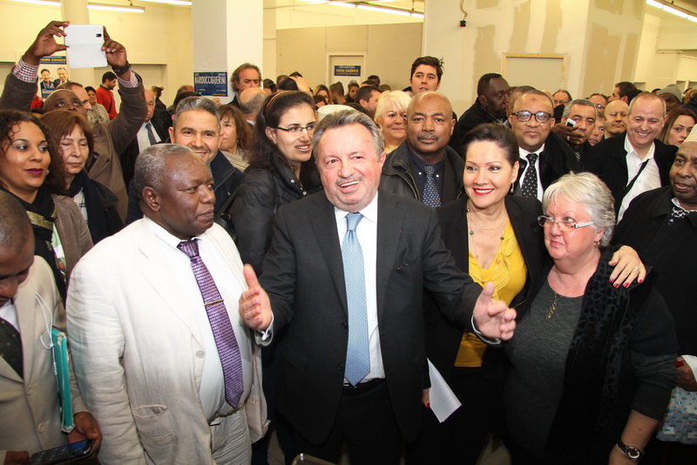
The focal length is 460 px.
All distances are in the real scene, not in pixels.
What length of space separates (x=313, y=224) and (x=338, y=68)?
493 inches

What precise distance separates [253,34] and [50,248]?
14.6 ft

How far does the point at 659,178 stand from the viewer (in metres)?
3.58

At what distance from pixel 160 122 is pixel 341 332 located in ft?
13.0

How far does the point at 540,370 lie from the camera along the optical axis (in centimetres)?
204

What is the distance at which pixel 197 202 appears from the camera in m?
1.83

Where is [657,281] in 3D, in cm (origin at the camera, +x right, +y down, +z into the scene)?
(158, 25, 235)

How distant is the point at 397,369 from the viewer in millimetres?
1931

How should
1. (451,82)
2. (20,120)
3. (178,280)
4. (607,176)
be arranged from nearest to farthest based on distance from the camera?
(178,280), (20,120), (607,176), (451,82)

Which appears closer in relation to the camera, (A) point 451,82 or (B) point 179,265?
(B) point 179,265

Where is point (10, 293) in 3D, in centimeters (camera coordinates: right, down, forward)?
(-109, 20, 149)

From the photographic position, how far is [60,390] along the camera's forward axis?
5.54 feet

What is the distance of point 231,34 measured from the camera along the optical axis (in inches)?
217

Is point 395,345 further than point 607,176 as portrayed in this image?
No

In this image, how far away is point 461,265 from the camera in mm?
2260

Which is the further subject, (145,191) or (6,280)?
(145,191)

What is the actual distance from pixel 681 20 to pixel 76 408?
23.3 meters

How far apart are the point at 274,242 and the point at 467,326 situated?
0.88 metres

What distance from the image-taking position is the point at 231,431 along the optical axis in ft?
6.76

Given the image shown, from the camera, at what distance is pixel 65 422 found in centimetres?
169

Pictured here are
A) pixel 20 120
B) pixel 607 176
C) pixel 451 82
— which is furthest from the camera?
pixel 451 82

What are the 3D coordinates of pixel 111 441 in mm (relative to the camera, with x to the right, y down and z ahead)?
(-884, 778, 1722)

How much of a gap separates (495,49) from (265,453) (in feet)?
30.4
